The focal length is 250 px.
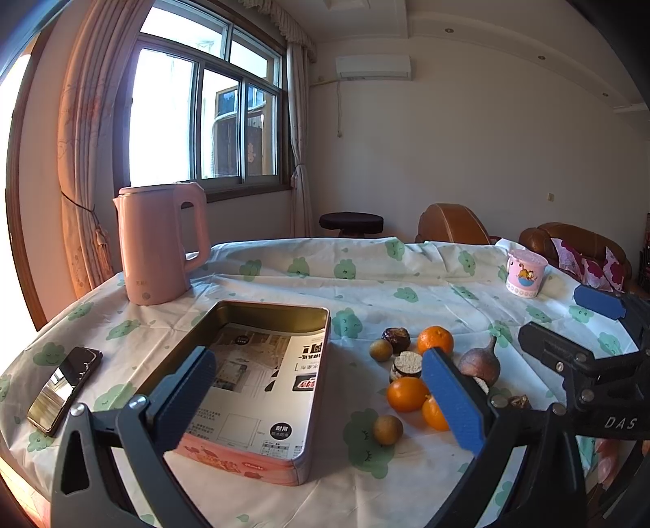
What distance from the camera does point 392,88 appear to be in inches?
76.44

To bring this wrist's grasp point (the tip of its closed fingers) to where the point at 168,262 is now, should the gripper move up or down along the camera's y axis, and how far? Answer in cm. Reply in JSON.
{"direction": "up", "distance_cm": 6.4}

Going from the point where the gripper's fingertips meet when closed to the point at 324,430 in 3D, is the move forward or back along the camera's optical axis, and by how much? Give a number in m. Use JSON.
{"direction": "forward", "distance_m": 0.056}

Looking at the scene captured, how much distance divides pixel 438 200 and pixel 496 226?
71.4cm

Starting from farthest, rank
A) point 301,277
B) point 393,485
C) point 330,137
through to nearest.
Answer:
point 330,137 → point 301,277 → point 393,485

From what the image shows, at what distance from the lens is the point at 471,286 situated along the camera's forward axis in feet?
1.475

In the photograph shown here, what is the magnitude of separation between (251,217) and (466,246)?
5.414 feet

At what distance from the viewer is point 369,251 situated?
510 mm

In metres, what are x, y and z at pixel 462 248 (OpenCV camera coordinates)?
(0.343, -0.069, 0.514)

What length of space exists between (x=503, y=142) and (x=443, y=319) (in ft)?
8.710

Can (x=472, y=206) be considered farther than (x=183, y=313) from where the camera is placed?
Yes

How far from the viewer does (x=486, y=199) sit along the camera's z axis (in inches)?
80.73

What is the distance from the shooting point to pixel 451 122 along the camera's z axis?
1882 mm

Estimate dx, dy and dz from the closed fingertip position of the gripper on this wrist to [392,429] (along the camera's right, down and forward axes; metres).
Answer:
(0.059, 0.085, 0.034)

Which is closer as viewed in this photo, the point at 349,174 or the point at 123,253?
the point at 123,253

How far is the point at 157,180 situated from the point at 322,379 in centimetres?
140.0

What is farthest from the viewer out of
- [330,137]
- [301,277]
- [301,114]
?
[330,137]

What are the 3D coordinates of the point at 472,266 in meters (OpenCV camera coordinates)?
(0.350, -0.027, 0.484)

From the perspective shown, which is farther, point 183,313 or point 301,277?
point 301,277

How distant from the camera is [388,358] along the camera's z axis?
0.269 metres

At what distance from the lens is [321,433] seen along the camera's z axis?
18.4 centimetres

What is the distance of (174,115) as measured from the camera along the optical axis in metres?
1.055

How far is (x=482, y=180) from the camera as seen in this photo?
1995 millimetres

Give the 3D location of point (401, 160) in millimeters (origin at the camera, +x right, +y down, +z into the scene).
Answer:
(856, -1200, 2227)

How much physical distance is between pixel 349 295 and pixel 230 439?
1.008ft

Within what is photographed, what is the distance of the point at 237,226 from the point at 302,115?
51.43 inches

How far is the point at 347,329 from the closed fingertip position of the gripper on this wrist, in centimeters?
20.9
